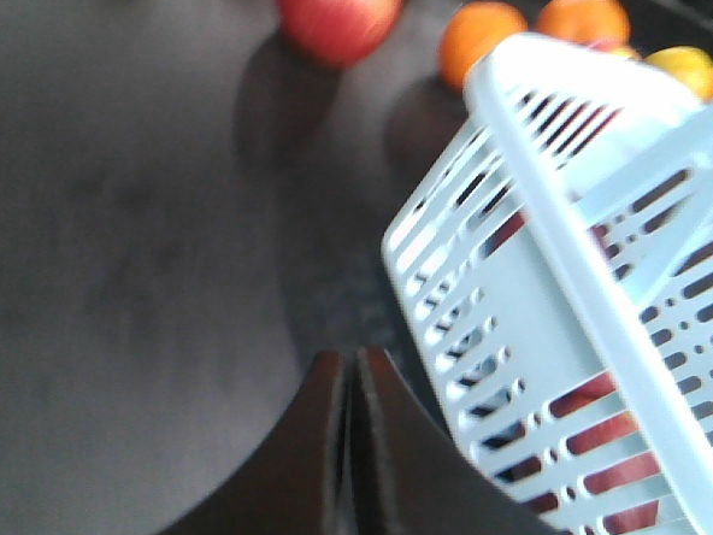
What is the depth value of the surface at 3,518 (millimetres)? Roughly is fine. 238 millimetres
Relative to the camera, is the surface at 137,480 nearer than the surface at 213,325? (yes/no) yes
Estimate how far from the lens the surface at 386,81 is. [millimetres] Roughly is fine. 516 millimetres
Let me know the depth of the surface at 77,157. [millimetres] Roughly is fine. 337 millimetres
